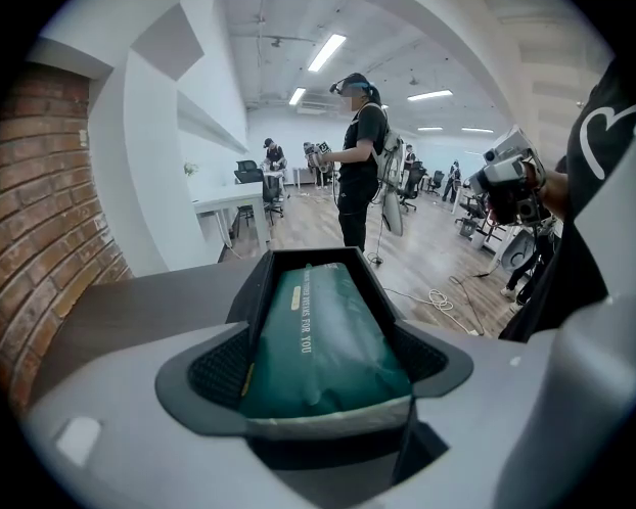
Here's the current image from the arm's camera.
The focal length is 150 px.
**Length of the straight line joining point 365,189 and point 198,294 (cm)? Roughly is fine.**
95 centimetres.

**State how much farther from the camera point 224,141 is than point 365,189. Use cm. Roughly is fine.**
106 centimetres.

**Point 260,199 is how far from point 222,153 (cm)? Roughly is fine.**
182 centimetres.

**Less than 70 centimetres between the lens and point 260,199?**
No.

**In this picture, how far from the camera is point 222,153 (cm)? Roughly is fine.**
190 centimetres.

